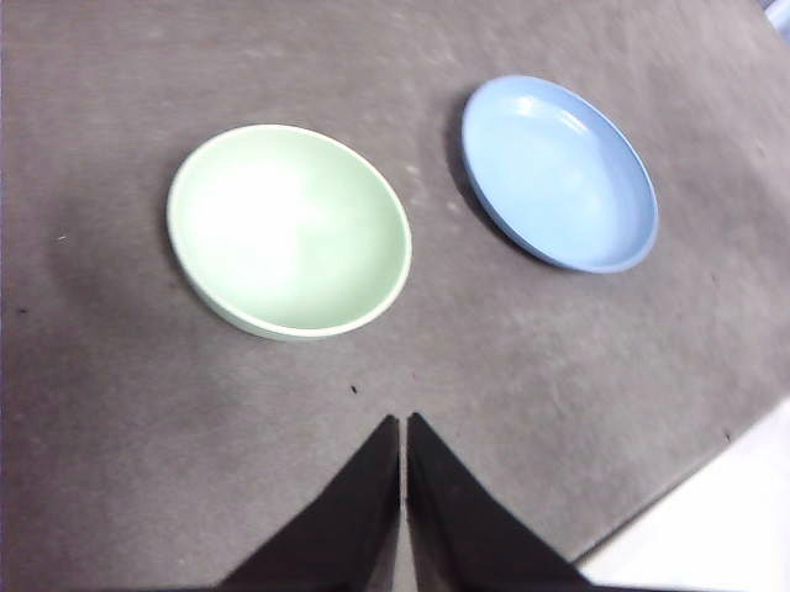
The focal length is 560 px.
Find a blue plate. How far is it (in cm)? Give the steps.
Position in the image: (561, 179)
Edge pixels: (474, 93), (641, 259)
Size in the image = sqrt((641 - 474)**2 + (259 - 93)**2) = 235 px
Real size ~ 20.1 cm
Depth = focal length * real size / size in the image = 560 * 20.1 / 235 = 47.9 cm
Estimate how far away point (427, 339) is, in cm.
38.5
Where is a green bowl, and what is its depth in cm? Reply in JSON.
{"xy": [289, 228], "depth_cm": 37.2}
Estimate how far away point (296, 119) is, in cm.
42.0
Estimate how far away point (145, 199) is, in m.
0.35
